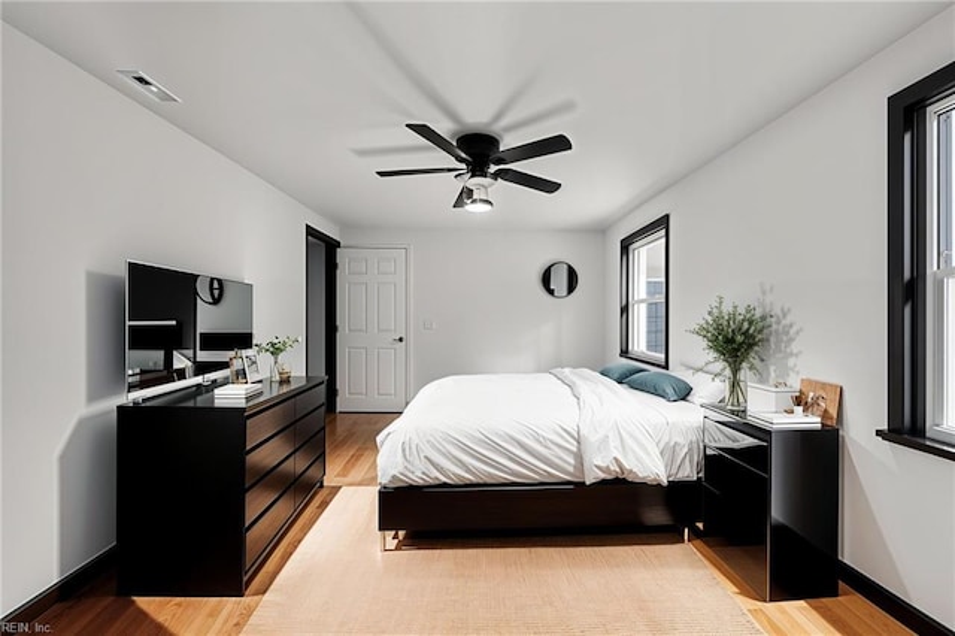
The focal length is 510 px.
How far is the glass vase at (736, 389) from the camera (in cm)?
283.0
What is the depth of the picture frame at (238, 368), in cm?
281.1
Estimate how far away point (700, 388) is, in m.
3.37
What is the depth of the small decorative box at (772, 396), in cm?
244.1
